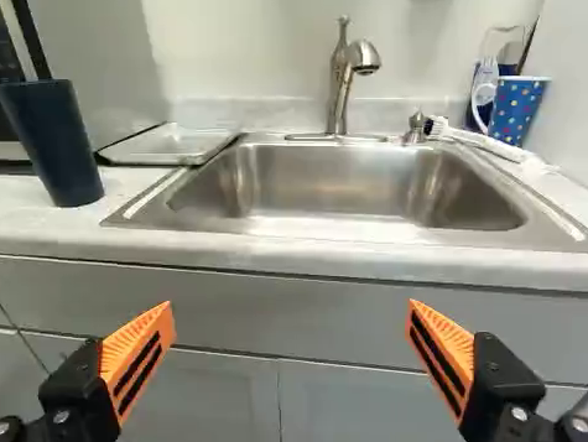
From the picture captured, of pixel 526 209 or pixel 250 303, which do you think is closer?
pixel 250 303

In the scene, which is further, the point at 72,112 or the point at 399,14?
the point at 399,14

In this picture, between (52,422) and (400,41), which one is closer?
(52,422)

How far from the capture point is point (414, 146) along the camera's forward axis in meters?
0.72

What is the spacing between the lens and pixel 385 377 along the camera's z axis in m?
0.40

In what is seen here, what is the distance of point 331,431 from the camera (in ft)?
1.53

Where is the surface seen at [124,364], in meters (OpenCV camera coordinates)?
(-0.074, 0.063, 0.122)

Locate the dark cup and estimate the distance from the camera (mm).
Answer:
(60,151), 403 mm

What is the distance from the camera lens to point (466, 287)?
0.34 meters

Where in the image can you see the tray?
(168, 147)

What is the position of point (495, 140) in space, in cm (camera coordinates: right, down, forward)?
(43.4, -17.1, 65.6)

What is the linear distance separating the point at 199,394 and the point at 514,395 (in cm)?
49.8

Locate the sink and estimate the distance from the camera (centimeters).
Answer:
(345, 190), 77.5 centimeters

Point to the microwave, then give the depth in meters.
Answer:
(90, 41), 0.568 meters

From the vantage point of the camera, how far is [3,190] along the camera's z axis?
19.55 inches

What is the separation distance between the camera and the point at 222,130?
0.84 m

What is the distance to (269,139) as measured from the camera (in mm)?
795

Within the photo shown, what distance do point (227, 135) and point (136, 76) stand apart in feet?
0.79

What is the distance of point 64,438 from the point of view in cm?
8.9

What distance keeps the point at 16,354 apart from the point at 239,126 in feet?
2.34

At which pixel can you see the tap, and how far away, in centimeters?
(341, 83), 67.7 centimeters

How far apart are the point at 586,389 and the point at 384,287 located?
0.33 meters
